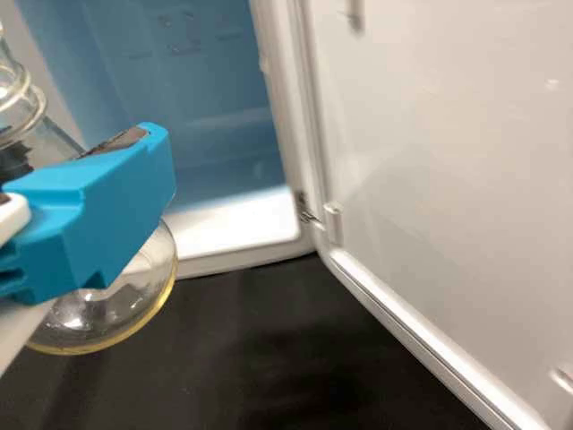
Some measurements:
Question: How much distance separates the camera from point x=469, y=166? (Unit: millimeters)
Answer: 174 millimeters

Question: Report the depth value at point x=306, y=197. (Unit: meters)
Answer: 0.350 meters

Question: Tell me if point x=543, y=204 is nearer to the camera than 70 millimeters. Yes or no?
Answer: no

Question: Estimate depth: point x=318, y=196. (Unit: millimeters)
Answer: 320 millimeters

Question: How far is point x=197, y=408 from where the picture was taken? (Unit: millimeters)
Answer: 291 millimeters

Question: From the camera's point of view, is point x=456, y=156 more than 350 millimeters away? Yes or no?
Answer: no

